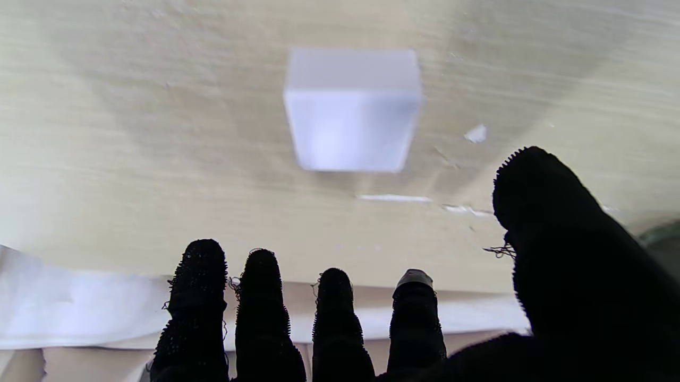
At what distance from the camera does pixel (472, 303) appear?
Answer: 57.1 cm
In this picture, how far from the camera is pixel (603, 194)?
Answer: 23.5 cm
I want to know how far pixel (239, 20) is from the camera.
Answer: 12.4 cm
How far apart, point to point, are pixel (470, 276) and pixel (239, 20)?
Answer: 48.6 cm
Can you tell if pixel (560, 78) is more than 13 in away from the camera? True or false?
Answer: false
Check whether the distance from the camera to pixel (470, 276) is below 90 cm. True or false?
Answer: true
